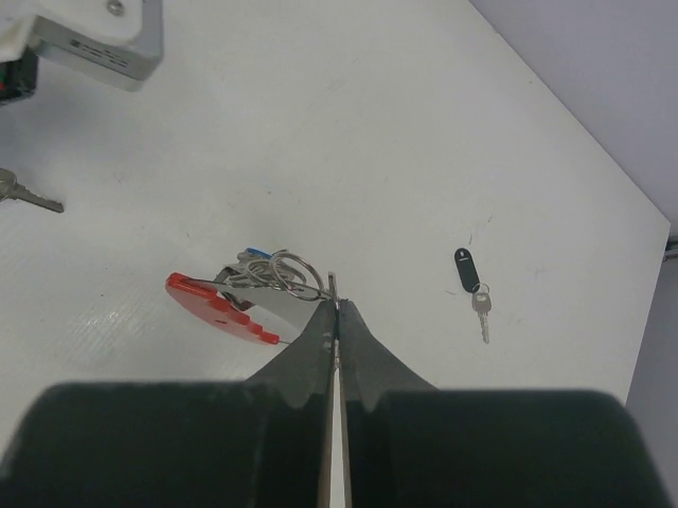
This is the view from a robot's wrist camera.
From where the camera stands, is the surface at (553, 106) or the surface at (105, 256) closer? surface at (105, 256)
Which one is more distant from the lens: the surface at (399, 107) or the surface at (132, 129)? surface at (399, 107)
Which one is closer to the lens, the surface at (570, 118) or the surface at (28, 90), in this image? surface at (28, 90)
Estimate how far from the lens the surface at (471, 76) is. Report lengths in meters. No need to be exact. 0.51
